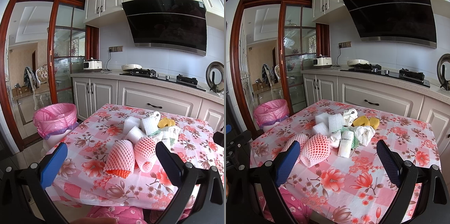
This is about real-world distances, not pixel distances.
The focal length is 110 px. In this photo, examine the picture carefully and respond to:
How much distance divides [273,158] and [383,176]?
15.31 inches

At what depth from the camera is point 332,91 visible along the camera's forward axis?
1.07 metres

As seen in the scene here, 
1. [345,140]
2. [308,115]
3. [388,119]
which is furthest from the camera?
[308,115]

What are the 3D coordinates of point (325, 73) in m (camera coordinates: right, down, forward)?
(-0.126, -0.386, 1.024)

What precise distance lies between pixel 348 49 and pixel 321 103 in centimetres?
108.9

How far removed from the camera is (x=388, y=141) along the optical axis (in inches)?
15.26

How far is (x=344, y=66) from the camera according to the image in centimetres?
153.7

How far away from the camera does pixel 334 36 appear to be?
1.45 metres

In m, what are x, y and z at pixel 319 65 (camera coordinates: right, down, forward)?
(-0.268, -0.672, 1.403)

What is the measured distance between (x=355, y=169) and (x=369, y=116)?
1.105ft

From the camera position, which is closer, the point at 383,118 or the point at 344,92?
the point at 383,118

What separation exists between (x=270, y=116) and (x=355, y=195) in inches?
21.74

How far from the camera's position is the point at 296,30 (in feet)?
4.01

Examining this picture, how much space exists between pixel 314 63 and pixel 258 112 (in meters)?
1.14

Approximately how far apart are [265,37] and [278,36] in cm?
366.6

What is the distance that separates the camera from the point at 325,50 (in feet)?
5.39

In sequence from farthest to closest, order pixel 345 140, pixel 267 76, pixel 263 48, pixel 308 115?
pixel 263 48 > pixel 267 76 > pixel 308 115 > pixel 345 140

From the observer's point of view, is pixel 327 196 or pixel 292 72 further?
pixel 292 72

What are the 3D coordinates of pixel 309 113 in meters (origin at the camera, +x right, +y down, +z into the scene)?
(-0.171, 0.010, 0.631)

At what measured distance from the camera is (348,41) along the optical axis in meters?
1.31

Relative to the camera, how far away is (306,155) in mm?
274

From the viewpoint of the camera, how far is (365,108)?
0.67 metres

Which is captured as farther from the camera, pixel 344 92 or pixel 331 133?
pixel 344 92
